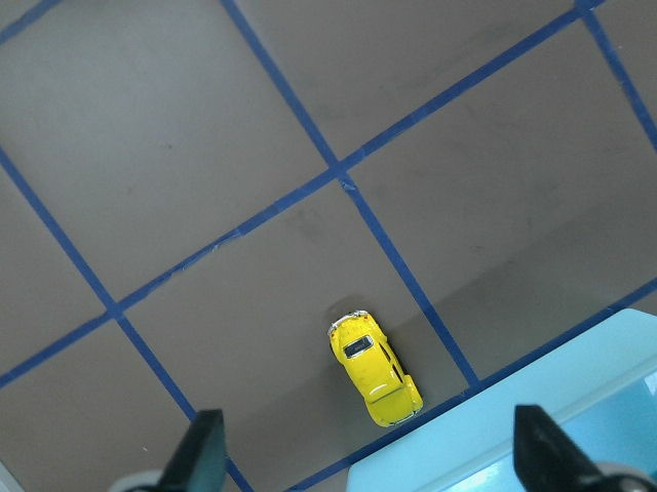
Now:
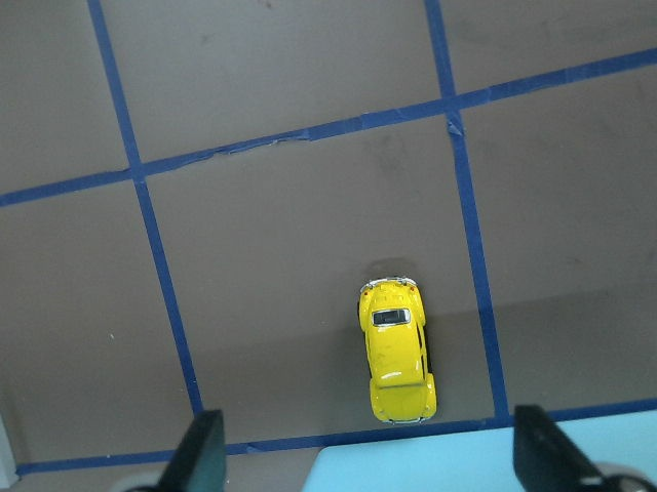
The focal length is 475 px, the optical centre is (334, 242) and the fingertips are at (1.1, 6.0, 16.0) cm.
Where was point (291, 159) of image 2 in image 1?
[234, 255]
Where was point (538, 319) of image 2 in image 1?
[469, 301]
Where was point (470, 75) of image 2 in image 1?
[343, 143]
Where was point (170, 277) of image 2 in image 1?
[175, 383]
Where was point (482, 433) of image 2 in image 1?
[465, 403]
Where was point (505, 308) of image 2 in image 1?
[442, 302]
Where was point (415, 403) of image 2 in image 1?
[404, 403]
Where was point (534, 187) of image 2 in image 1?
[424, 205]
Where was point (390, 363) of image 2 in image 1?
[371, 381]
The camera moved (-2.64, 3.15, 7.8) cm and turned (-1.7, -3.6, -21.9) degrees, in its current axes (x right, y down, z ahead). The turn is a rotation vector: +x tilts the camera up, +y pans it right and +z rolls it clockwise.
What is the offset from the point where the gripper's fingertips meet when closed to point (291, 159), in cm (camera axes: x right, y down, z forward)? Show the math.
In image 1: (234, 255)
Lens distortion: small
Without the rotation = (234, 255) rotated by (1.7, 3.6, 21.9) degrees = (269, 209)
Shift in y = 209 - 159 = 50 px
Pixels from centre = 209 - 242 = -33 px
Depth = (focal length * move down - pixels from centre * move ahead) / shift = (475 * 3.15 - (-33) * 7.8) / 50 = (1496.25 - (-257.4)) / 50 = 1753.65 / 50 = 35.1 cm
Right of the camera = (x - centre x) * depth / focal length = (291 - 334) * 35.1 / 475 = -3.2 cm
Down from the camera = (y - centre y) * depth / focal length = (159 - 242) * 35.1 / 475 = -6.1 cm
From the fingertips = (right, down, depth) - fingertips = (-3.2, -6.1, 35.1) - (1.1, 6.0, 16.0) = (-4.3, -12.1, 19.1) cm
If I closed now, would that point be between the fingertips? no
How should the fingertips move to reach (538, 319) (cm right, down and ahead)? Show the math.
In image 1: (469, 301)
Lens distortion: small
Without the rotation = (469, 301) rotated by (1.7, 3.6, 21.9) degrees = (471, 340)
Shift in x = 471 - 538 = -67 px
Pixels from centre = 471 - 334 = 137 px
Depth = (focal length * move right - pixels from centre * move ahead) / shift = (475 * (-2.64) - 137 * 7.8) / (-67) = (-1254 - 1068.6) / (-67) = -2322.6 / (-67) = 34.7 cm
Right of the camera = (x - centre x) * depth / focal length = (538 - 334) * 34.7 / 475 = 14.9 cm
Down from the camera = (y - centre y) * depth / focal length = (319 - 242) * 34.7 / 475 = 5.6 cm
From the fingertips = (right, down, depth) - fingertips = (14.9, 5.6, 34.7) - (1.1, 6.0, 16.0) = (13.8, -0.4, 18.7) cm
If I closed now, would that point be between the fingertips? no
